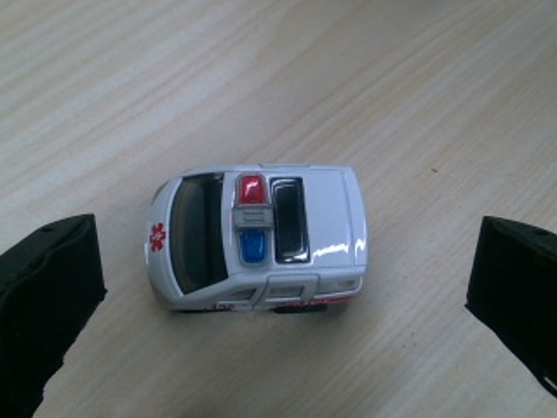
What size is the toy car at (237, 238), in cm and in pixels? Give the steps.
Physical size ≈ 6.2 cm
Endpoints: (147, 238), (366, 238)
Apparent size = 366 - 147 = 219 px
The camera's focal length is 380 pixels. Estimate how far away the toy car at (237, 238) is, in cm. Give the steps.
Depth = focal length * physical size / apparent size = 380 * 6.2 / 219 = 10.8 cm
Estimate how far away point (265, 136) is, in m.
0.139
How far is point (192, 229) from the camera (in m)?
0.106
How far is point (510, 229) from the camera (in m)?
0.074
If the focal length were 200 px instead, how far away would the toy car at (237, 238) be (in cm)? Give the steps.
Depth = focal length * physical size / apparent size = 200 * 6.2 / 219 = 5.7 cm
